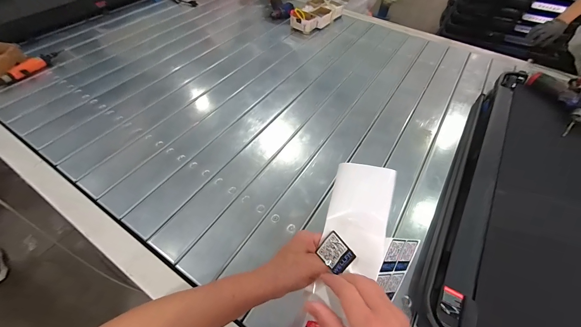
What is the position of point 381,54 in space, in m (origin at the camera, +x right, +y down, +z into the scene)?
(0.457, -0.544, 1.276)

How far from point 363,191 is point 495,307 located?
72.6cm

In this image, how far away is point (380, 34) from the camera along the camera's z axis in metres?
1.394

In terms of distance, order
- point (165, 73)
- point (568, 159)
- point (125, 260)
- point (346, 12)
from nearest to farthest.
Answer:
point (125, 260), point (568, 159), point (165, 73), point (346, 12)

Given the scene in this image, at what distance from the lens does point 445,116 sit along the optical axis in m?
0.968

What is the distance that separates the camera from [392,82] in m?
1.117

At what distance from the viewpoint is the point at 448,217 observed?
64.0 cm

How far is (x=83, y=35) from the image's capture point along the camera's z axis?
128.5cm

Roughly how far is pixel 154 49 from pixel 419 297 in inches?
55.09

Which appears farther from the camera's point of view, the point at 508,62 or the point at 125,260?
the point at 508,62

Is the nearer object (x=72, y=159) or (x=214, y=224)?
(x=214, y=224)

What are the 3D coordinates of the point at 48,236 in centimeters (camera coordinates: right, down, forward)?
(-137.0, 41.6, 144.3)

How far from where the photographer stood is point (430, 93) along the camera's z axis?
1072mm

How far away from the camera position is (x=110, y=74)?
3.398 feet

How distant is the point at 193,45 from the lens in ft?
4.248

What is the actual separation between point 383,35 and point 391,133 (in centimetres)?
78.8

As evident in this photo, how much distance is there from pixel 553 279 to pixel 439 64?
3.214 feet

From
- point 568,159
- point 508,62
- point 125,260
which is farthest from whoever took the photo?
point 508,62

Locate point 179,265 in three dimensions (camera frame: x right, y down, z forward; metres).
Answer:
(-0.258, 0.239, 0.594)

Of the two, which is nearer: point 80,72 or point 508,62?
point 80,72

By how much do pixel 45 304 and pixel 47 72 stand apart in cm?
115.0

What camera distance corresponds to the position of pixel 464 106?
100.7cm

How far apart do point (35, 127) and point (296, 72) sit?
0.975 meters
